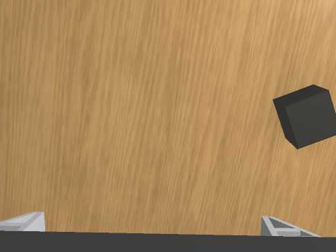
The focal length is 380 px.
Say how far point (303,207) is from the block near (307,116).
A: 0.12 metres B: 0.06 metres C: 0.02 metres D: 0.03 metres
-> A: 0.12 metres
Along the viewing direction, how far away is point (260,9)?
A: 0.35 metres B: 0.21 metres
-> A: 0.35 metres
Depth to point (67,3), please.
A: 0.24 metres B: 0.81 metres C: 0.36 metres D: 0.54 metres
-> C: 0.36 metres
